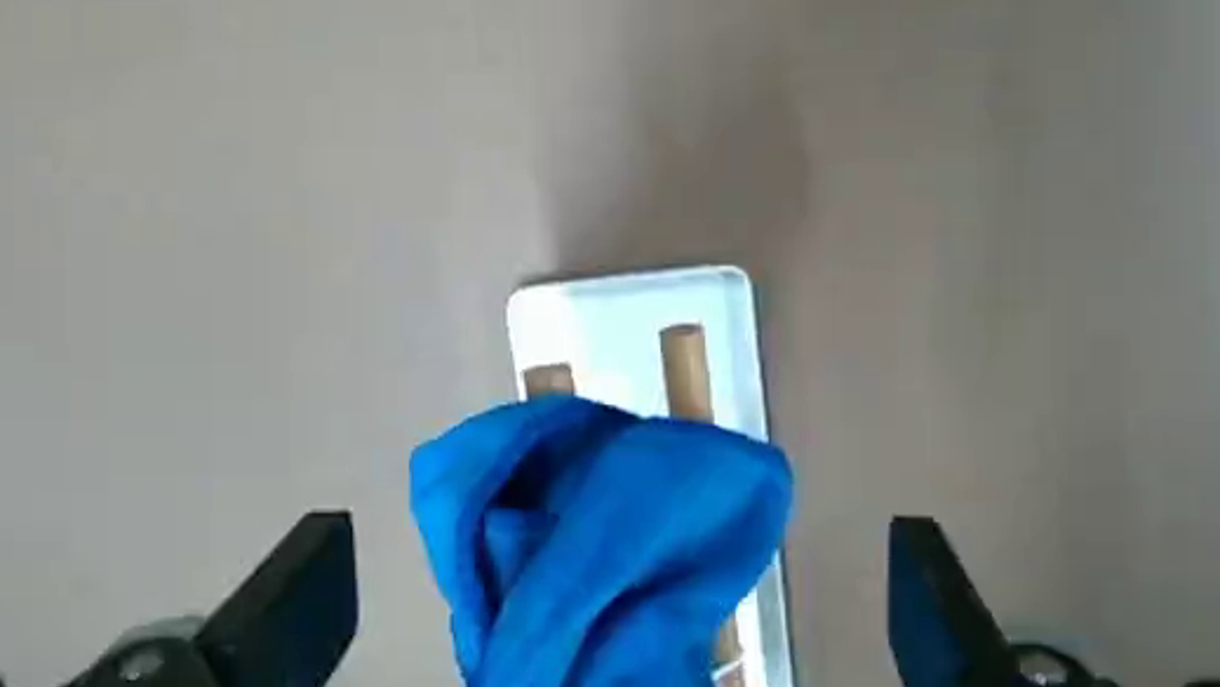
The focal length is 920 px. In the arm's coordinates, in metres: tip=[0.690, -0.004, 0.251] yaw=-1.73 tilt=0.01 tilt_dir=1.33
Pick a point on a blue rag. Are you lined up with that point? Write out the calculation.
Blue rag: pixel (595, 537)
Spot straight below the gripper: (664, 334)
Error right in the picture ≈ -0.016 m
Error up in the picture ≈ -0.042 m
Picture right, in the arm's axes = (cos(yaw), sin(yaw)) = (cos(-1.73), sin(-1.73)) = (-0.159, -0.987)
Picture up, in the arm's axes = (-sin(yaw), cos(yaw)) = (0.987, -0.159)
Move = error right × picture right + error up × picture up = -0.016 × (-0.159, -0.987) + (-0.042) × (0.987, -0.159) = (-0.039, 0.022) m
Goal = tip + move = (0.690, -0.004) + (-0.039, 0.022) = (0.651, 0.018) m
Length of the move = √((-0.039)² + 0.022²) = 0.045 m
Lined up (within 0.02 m)? 0.045 ≥ 0.02, so no
